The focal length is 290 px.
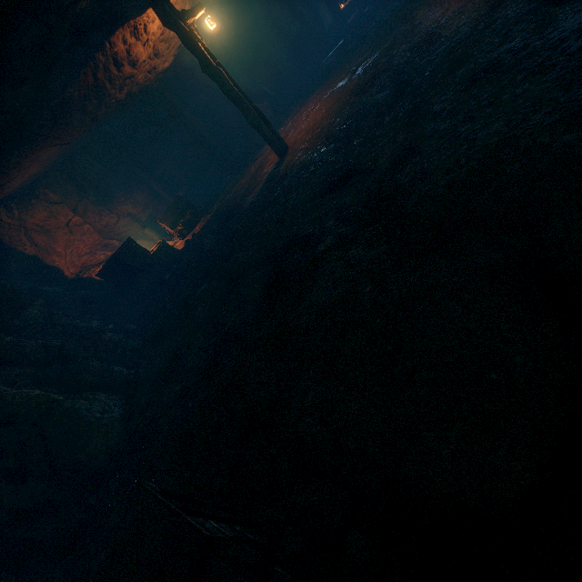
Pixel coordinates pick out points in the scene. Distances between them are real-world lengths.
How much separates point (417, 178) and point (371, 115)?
3326 mm

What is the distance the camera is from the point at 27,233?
1057 centimetres

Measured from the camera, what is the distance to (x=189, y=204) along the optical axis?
1266 cm

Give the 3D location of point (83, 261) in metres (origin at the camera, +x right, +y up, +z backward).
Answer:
(-9.17, 1.30, -12.84)

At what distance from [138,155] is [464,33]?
46.5ft

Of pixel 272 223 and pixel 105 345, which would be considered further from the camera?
pixel 105 345

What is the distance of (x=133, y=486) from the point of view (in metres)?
3.98

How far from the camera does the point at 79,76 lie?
6.85 meters

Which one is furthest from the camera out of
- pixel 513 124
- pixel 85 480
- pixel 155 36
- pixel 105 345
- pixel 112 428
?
pixel 155 36

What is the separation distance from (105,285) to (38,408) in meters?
8.41

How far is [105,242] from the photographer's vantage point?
46.0 feet

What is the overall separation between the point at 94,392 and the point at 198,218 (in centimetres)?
879

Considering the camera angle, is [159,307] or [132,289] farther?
[132,289]

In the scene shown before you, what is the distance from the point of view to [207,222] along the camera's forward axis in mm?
11438

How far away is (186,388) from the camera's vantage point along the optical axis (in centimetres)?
457

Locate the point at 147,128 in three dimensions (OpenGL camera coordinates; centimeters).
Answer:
(-701, 794, -1423)

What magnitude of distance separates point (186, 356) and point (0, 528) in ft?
10.6

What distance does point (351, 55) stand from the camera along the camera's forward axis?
10758mm

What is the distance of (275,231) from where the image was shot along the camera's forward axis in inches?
230

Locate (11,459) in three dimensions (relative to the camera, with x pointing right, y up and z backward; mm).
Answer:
(-4369, -2636, -4547)

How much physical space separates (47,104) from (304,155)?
5.75m

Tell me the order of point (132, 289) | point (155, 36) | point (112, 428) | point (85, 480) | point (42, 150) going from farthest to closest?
point (132, 289) → point (155, 36) → point (42, 150) → point (112, 428) → point (85, 480)

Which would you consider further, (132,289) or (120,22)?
(132,289)
